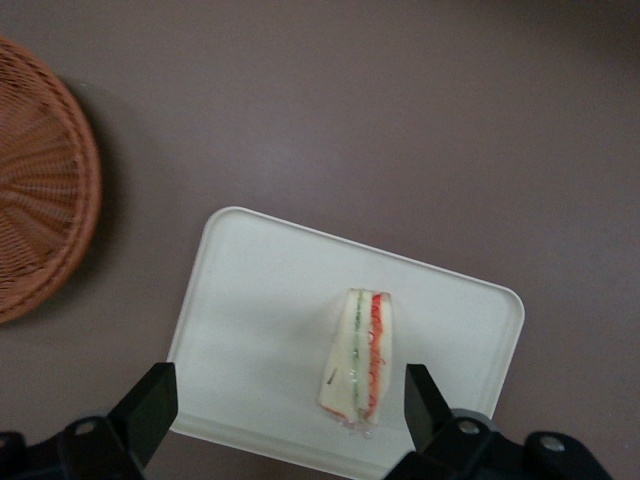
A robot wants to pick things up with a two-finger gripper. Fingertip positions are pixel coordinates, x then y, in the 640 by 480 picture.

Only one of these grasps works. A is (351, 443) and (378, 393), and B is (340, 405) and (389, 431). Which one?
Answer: B

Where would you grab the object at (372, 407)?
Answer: [[348, 410], [387, 414]]

